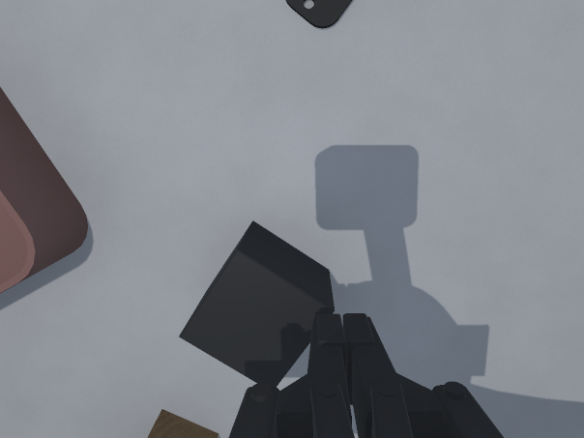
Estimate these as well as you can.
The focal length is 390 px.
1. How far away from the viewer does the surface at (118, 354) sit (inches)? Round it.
7
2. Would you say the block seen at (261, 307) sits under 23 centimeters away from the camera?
Yes
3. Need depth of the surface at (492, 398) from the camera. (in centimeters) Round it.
18
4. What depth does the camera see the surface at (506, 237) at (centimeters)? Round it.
17
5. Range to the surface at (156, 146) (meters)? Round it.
0.16
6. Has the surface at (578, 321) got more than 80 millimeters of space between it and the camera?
Yes
